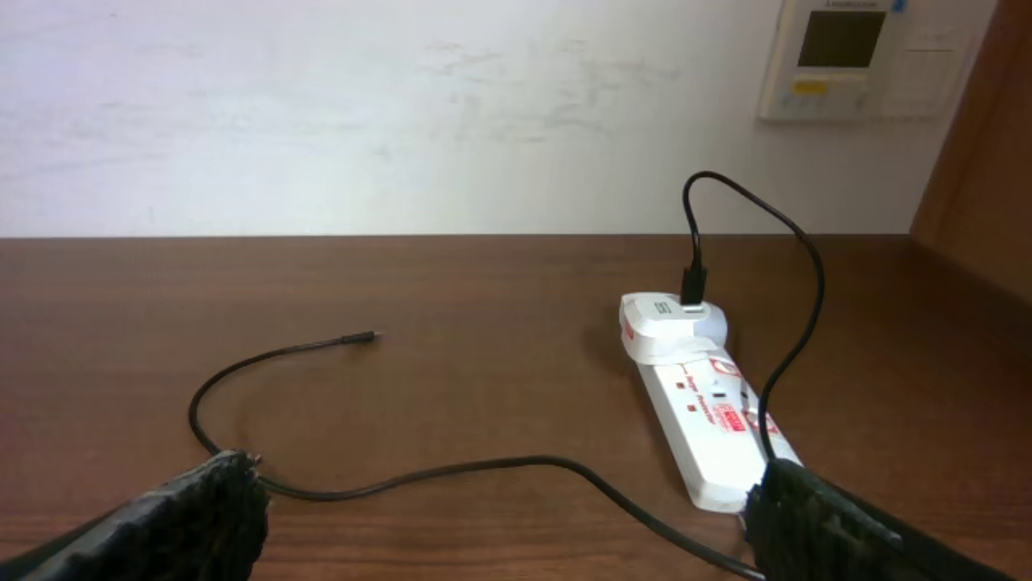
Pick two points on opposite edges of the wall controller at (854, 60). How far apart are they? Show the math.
Real span ≈ 21.3 cm
Edges: (769, 60), (963, 60)
Span in the image = 963 - 769 = 194 px
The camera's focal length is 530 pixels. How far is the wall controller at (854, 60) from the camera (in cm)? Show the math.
Depth = focal length * real span / span in the image = 530 * 21.3 / 194 = 58.2 cm
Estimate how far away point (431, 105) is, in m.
0.551
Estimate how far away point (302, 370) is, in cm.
39.5
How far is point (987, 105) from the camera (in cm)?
55.1
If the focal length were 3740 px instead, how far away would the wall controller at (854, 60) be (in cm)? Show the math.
Depth = focal length * real span / span in the image = 3740 * 21.3 / 194 = 410.6 cm
